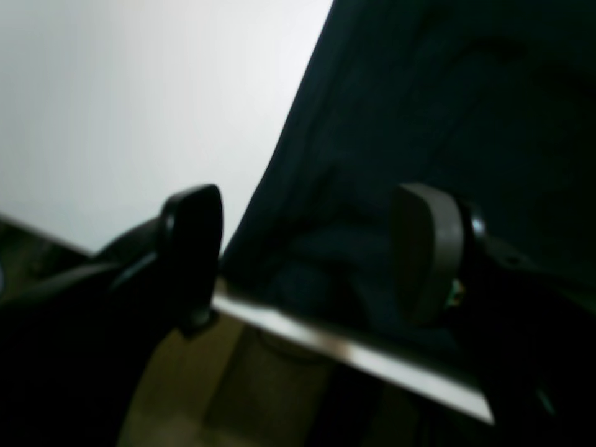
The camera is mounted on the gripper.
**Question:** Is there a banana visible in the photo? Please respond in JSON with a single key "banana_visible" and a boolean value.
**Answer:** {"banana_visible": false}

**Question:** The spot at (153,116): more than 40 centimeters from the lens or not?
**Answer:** Nope.

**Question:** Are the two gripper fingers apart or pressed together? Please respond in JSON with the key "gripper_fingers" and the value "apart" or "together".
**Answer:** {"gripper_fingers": "apart"}

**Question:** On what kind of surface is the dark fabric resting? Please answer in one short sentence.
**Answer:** The dark fabric is resting on a flat white surface.

